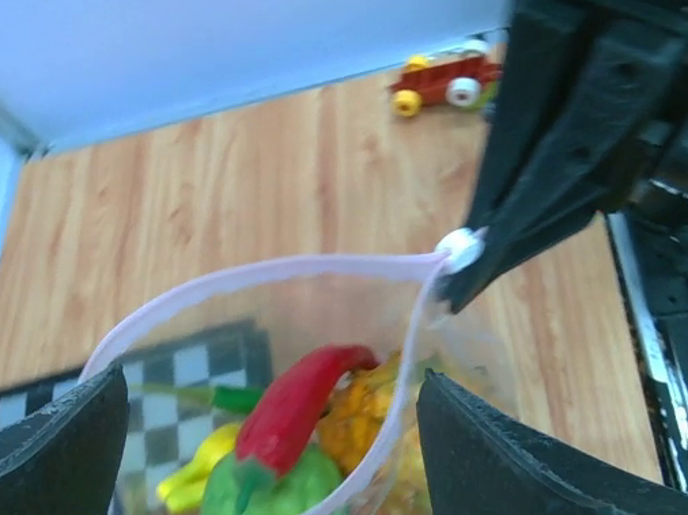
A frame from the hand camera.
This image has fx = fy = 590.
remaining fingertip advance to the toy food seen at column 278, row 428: 0.044 m.
